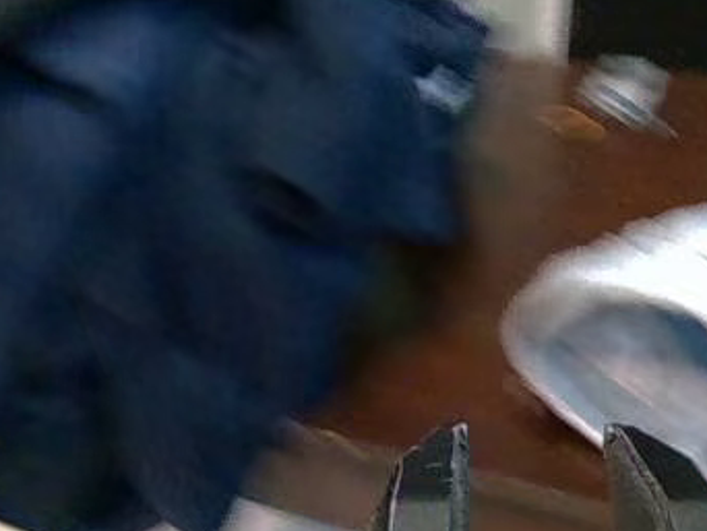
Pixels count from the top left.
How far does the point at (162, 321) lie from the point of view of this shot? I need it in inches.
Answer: about 12.9 inches
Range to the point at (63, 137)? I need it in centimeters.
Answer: about 31.2 centimeters
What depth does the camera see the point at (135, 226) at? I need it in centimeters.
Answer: about 32.3 centimeters
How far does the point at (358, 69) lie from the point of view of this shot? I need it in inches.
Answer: about 13.0 inches
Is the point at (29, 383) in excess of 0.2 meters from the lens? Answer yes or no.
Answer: yes
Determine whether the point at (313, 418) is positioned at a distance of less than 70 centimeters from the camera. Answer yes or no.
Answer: yes
